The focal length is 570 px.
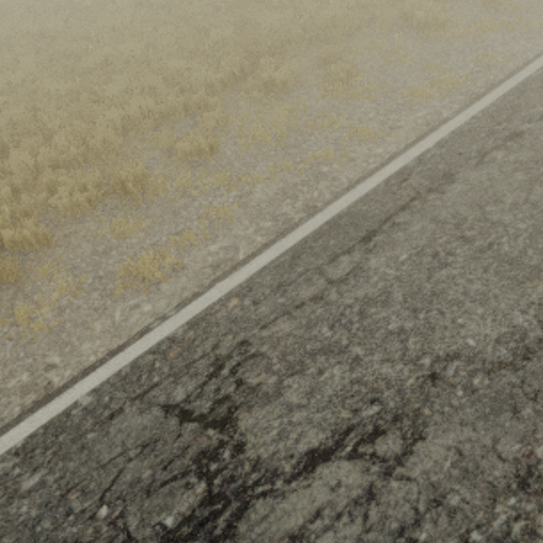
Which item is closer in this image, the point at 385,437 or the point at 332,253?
the point at 385,437

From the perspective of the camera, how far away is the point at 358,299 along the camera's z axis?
5.45 metres

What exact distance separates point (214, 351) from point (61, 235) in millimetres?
2902

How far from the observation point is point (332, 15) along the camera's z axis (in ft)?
31.9

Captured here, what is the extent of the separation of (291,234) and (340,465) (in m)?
2.66

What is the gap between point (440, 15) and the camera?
9.89 m

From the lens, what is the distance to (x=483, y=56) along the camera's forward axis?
9049 millimetres

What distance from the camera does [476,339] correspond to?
501 centimetres

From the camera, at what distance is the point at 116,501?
168 inches

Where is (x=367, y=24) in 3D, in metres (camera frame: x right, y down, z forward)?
(1.79, -4.73, 10.61)

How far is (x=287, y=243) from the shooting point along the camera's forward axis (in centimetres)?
617

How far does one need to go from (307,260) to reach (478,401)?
206cm

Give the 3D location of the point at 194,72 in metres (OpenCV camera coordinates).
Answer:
(-1.28, -3.33, 9.04)

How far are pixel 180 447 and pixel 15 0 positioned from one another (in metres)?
14.0

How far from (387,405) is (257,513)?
127cm

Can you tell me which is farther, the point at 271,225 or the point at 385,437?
the point at 271,225

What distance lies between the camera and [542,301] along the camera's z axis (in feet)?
17.2

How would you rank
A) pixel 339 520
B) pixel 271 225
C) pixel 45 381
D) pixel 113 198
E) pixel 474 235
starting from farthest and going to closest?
pixel 113 198, pixel 271 225, pixel 474 235, pixel 45 381, pixel 339 520

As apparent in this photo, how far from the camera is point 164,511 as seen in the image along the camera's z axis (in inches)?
165

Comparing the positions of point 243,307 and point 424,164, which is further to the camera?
point 424,164

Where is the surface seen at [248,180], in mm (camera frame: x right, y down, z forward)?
(-323, -1201, 7284)

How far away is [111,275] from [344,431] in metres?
3.13

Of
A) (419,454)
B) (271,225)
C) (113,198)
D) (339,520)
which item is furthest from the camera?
(113,198)
